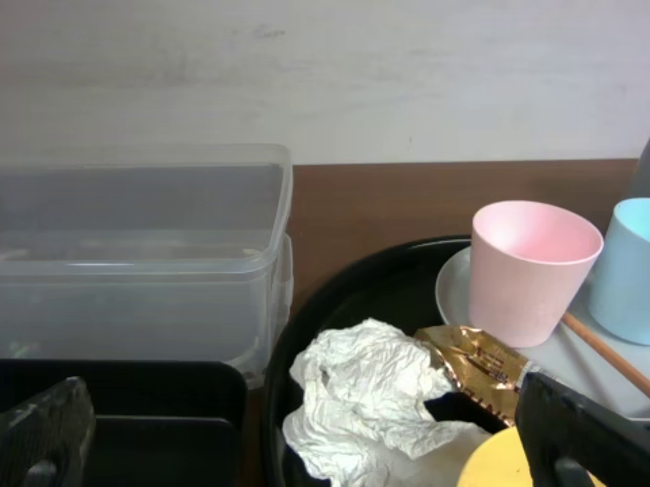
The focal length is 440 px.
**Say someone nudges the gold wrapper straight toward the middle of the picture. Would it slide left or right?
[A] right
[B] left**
[B] left

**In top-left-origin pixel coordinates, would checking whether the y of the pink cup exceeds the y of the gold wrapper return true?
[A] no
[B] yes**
[A] no

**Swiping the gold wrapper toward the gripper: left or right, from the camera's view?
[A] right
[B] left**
[B] left

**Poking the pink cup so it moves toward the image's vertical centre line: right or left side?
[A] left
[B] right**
[B] right

